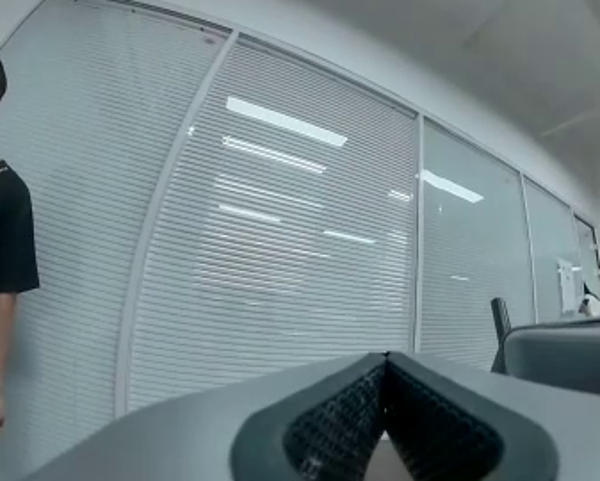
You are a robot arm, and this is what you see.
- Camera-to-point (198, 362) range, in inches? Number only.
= 33.6
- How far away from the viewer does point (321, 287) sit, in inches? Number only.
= 39.3
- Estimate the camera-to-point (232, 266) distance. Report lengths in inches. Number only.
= 37.0
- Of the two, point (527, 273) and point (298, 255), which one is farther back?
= point (527, 273)
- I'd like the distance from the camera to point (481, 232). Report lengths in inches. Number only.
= 50.2
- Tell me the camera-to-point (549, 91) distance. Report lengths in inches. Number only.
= 68.4
